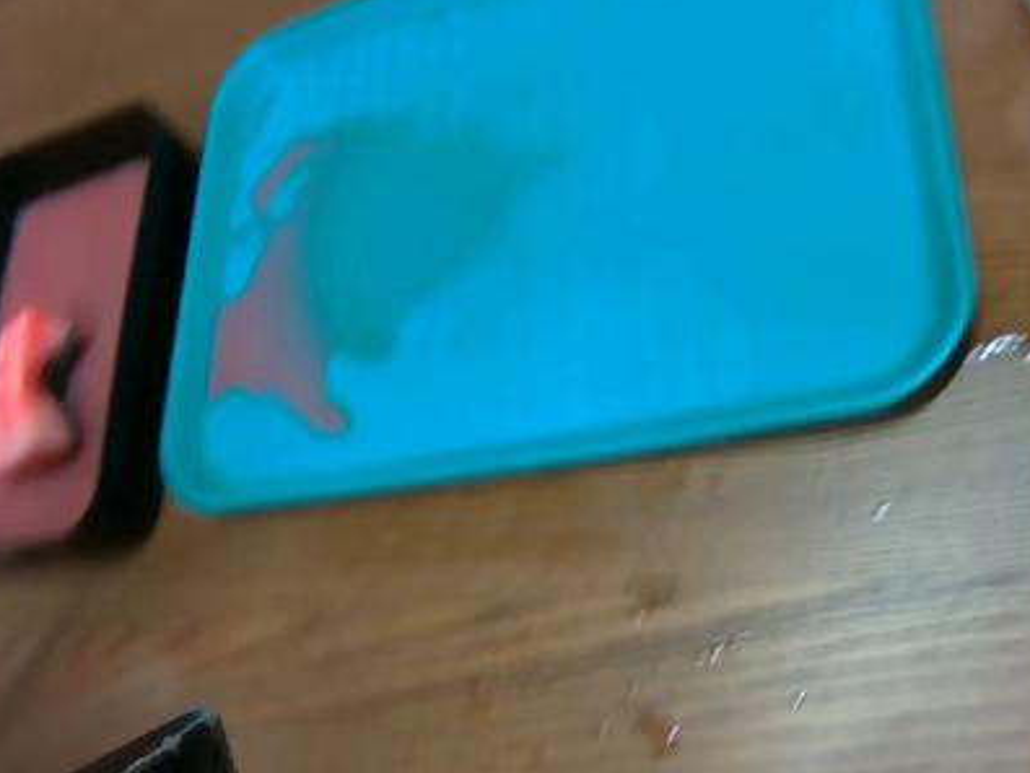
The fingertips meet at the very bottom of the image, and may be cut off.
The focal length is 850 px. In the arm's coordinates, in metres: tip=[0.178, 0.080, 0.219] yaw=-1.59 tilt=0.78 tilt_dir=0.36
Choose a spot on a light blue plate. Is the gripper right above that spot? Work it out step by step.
Light blue plate: at (579, 234)
Spot straight below the gripper: (854, 718)
Gap right in the picture ≈ -0.114 m
Gap up in the picture ≈ 0.219 m
Picture right, in the arm's axes = (cos(yaw), sin(yaw)) = (cos(-1.59), sin(-1.59)) = (-0.019, -1.000)
Picture up, in the arm's axes = (-sin(yaw), cos(yaw)) = (1.000, -0.019)
Move = gap right * picture right + gap up * picture up = -0.114 * (-0.019, -1.000) + 0.219 * (1.000, -0.019) = (0.221, 0.110) m
New position = tip + move = (0.178, 0.080) + (0.221, 0.110) = (0.399, 0.190) m
Distance to move = sqrt(0.221^2 + 0.110^2) = 0.247 m
Lined up (within 0.02 m)? 0.247 >= 0.02, so no
